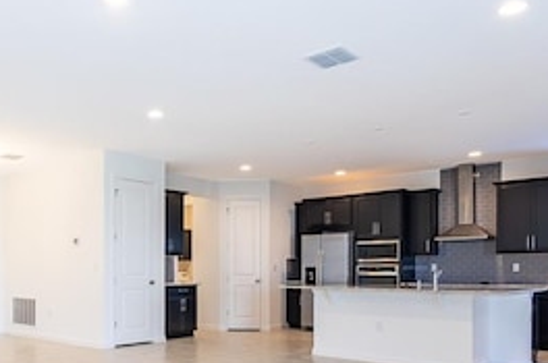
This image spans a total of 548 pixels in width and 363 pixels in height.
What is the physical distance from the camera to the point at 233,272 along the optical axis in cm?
1068

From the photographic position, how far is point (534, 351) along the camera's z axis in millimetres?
7260

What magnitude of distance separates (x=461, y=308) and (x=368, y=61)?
320cm

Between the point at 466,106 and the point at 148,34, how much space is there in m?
3.58

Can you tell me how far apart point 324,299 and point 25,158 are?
476 cm

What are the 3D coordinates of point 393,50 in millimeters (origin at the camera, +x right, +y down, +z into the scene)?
(830, -917, 4684)

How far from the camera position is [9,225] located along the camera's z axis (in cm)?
919

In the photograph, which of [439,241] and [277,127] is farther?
[439,241]

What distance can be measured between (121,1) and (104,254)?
188 inches

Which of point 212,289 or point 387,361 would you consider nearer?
point 387,361

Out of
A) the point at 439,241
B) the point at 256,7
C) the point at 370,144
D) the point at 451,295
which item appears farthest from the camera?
the point at 439,241

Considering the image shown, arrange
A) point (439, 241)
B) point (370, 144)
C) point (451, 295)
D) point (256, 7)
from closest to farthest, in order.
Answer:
point (256, 7)
point (451, 295)
point (370, 144)
point (439, 241)

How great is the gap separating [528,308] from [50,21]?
6.03 metres

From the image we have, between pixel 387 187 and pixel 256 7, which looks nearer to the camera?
pixel 256 7

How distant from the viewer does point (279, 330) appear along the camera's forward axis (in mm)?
10509

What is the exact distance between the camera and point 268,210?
10.9m

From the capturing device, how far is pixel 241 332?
9.99m

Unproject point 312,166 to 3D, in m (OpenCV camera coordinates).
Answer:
(0.55, -0.17, 9.76)

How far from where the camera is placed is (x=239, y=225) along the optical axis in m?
10.9

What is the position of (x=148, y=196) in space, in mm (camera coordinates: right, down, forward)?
(-1927, 241, 8491)

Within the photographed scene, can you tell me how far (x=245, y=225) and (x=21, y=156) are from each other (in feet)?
14.6

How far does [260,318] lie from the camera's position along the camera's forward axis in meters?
10.5

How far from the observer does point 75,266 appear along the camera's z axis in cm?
796
